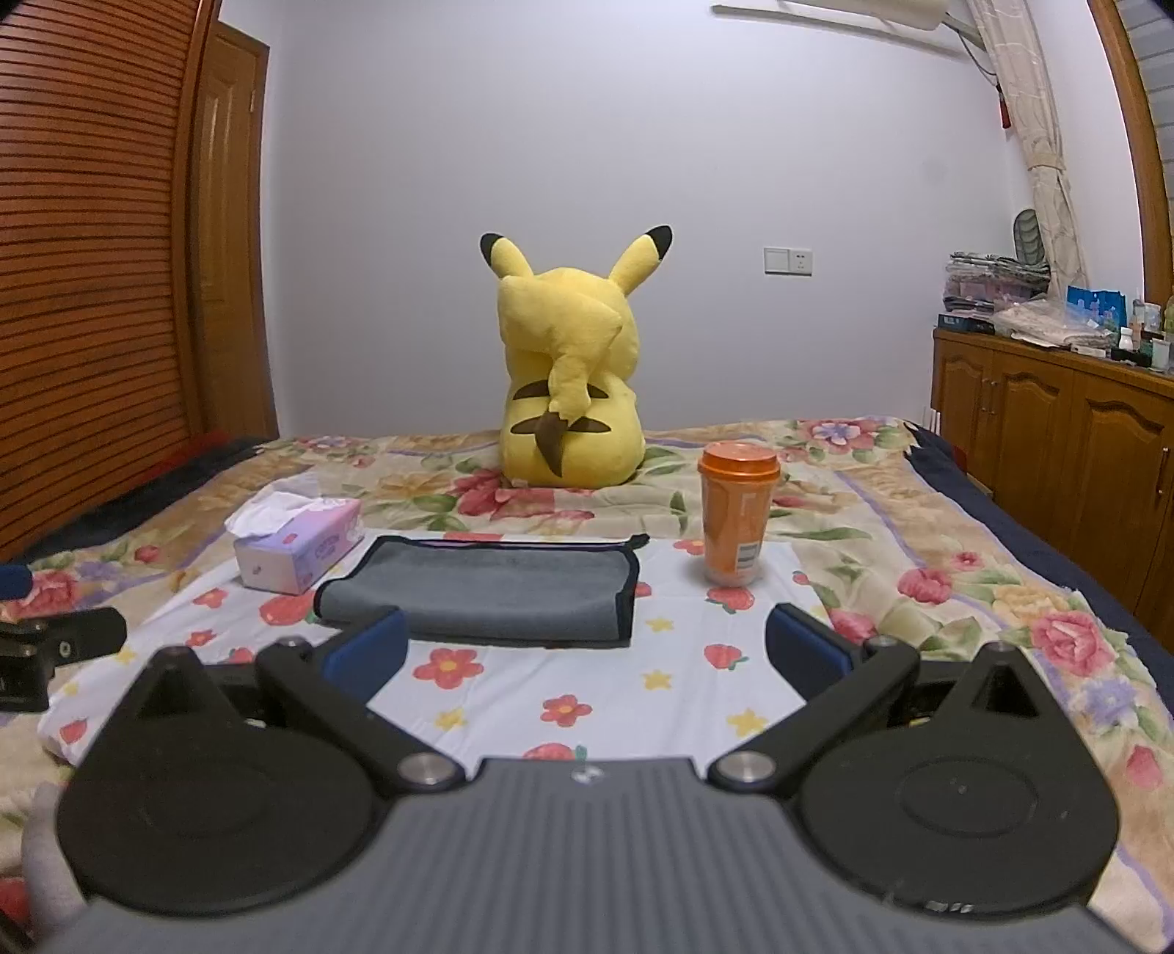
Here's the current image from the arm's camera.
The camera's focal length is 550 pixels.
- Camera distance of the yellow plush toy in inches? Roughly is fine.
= 31
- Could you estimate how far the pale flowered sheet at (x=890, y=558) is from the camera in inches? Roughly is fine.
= 24
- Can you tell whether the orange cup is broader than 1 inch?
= yep
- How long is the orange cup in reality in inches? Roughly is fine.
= 6
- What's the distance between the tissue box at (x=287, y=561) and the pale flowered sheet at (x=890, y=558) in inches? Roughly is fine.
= 28
